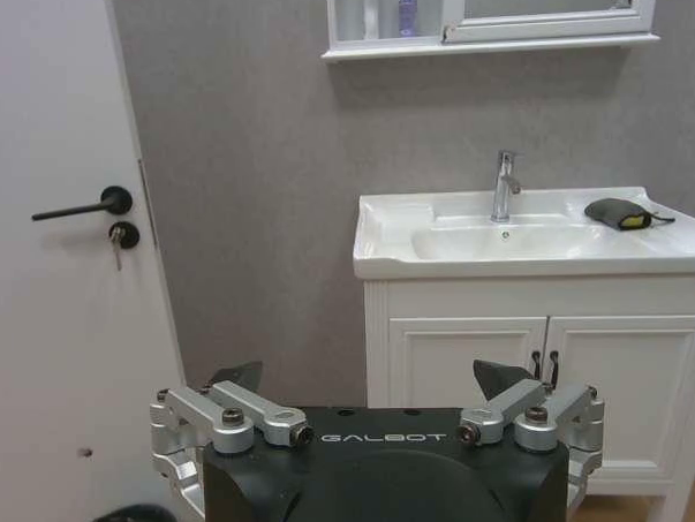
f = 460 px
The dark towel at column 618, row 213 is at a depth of 45.6 inches.
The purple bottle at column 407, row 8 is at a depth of 43.8 inches.
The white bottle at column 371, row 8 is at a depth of 44.4 inches.
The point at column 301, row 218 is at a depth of 54.2 inches.
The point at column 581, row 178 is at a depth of 50.7 inches.
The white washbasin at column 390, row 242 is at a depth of 44.7 inches.
